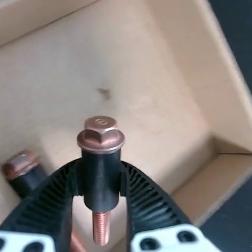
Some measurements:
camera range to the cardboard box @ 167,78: 194 mm
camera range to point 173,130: 194 mm
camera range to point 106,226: 128 mm
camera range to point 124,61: 179 mm
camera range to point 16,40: 149 mm
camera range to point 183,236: 79 mm
